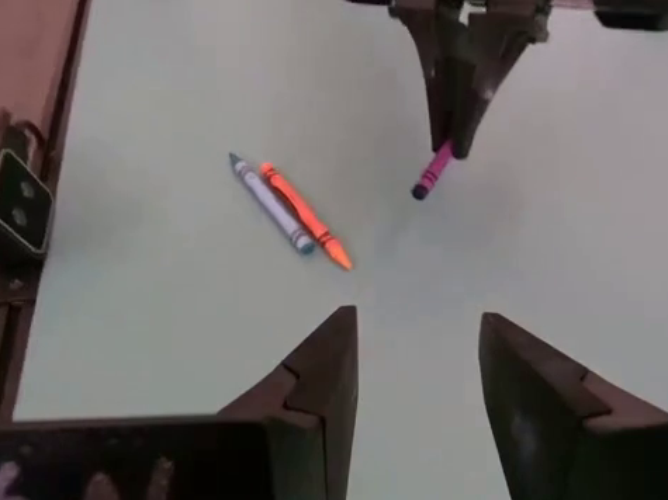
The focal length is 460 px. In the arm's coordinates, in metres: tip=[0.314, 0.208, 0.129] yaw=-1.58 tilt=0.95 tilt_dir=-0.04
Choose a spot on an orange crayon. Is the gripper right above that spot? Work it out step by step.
Orange crayon: at (272, 176)
Where the gripper would land: (390, 442)
Error right in the picture: about -0.074 m
Error up in the picture: about 0.156 m
Picture right, in the arm's axes = (cos(yaw), sin(yaw)) = (cos(-1.58), sin(-1.58)) = (-0.009, -1.000)
Picture up, in the arm's axes = (-sin(yaw), cos(yaw)) = (1.000, -0.009)
Move = error right * picture right + error up * picture up = -0.074 * (-0.009, -1.000) + 0.156 * (1.000, -0.009) = (0.157, 0.073) m
New position = tip + move = (0.314, 0.208) + (0.157, 0.073) = (0.471, 0.281) m
Length of the move = sqrt(0.157^2 + 0.073^2) = 0.173 m
Lined up (within 0.02 m)? 0.173 >= 0.02, so no
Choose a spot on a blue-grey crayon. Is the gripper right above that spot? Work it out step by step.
Blue-grey crayon: at (300, 239)
Where the gripper would land: (390, 442)
Error right in the picture: about -0.052 m
Error up in the picture: about 0.110 m
Picture right, in the arm's axes = (cos(yaw), sin(yaw)) = (cos(-1.58), sin(-1.58)) = (-0.009, -1.000)
Picture up, in the arm's axes = (-sin(yaw), cos(yaw)) = (1.000, -0.009)
Move = error right * picture right + error up * picture up = -0.052 * (-0.009, -1.000) + 0.110 * (1.000, -0.009) = (0.110, 0.051) m
New position = tip + move = (0.314, 0.208) + (0.110, 0.051) = (0.424, 0.259) m
Length of the move = sqrt(0.110^2 + 0.051^2) = 0.121 m
Lined up (within 0.02 m)? 0.121 >= 0.02, so no
